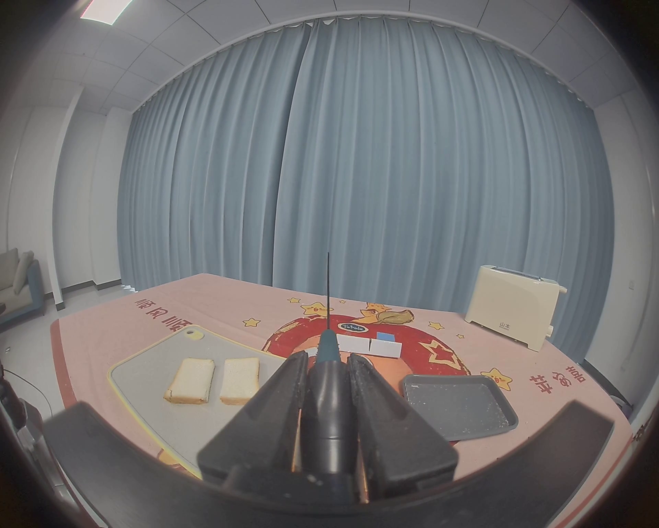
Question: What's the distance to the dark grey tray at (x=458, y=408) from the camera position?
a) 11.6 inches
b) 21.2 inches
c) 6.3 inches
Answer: c) 6.3 inches

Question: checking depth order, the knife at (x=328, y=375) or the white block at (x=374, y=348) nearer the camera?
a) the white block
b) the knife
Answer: b) the knife

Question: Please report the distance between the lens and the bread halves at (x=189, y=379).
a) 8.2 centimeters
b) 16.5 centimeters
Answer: b) 16.5 centimeters

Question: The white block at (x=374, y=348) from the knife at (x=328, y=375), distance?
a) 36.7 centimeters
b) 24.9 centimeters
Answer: b) 24.9 centimeters

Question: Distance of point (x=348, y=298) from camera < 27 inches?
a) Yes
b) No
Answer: b) No

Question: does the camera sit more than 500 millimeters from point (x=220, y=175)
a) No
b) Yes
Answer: b) Yes

